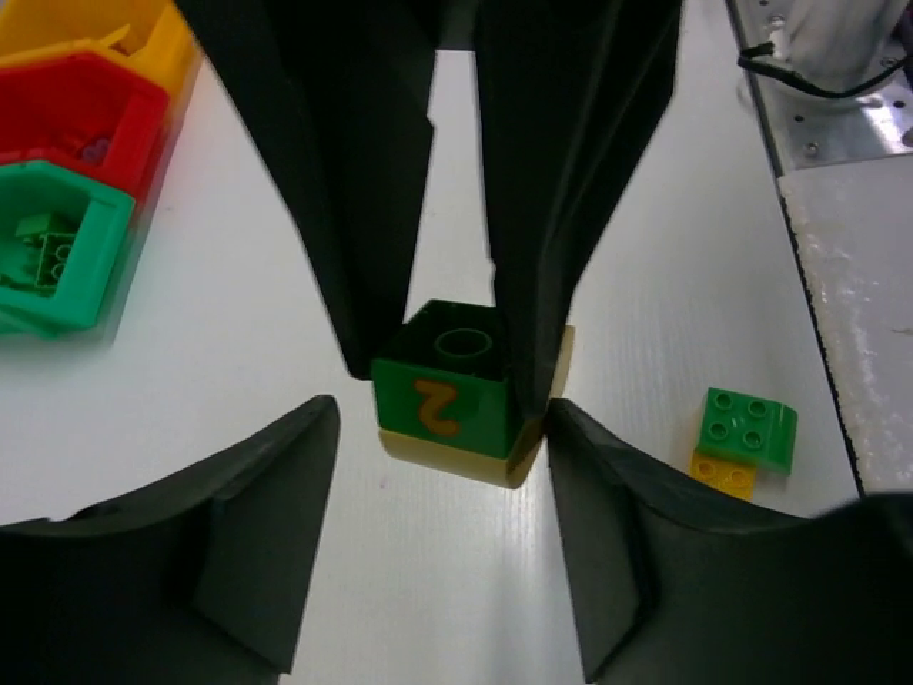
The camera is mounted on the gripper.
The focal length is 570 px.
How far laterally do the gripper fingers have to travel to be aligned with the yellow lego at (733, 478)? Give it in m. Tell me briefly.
Just about 0.146 meters right.
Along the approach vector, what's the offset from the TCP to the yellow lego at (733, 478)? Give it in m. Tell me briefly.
Roughly 0.040 meters.
